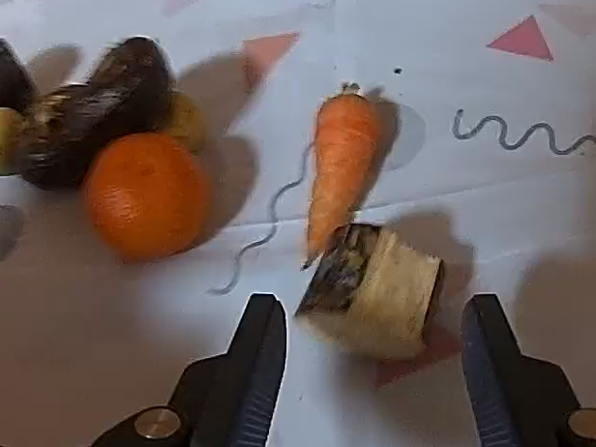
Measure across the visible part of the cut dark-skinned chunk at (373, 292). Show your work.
Actual span ≈ 3.1 cm
Edges: (313, 269), (430, 315)
Span in the image = √((430 - 313)² + (315 - 269)²) = 126 px
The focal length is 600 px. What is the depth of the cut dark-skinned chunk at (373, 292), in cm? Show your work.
Depth = focal length · actual span / span in the image = 600 · 3.1 / 126 = 14.8 cm
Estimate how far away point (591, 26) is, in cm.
22.3
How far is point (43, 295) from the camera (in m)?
0.181
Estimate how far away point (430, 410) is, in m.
0.142
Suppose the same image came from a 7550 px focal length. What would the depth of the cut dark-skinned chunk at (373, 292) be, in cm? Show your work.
Depth = focal length · actual span / span in the image = 7550 · 3.1 / 126 = 185.8 cm
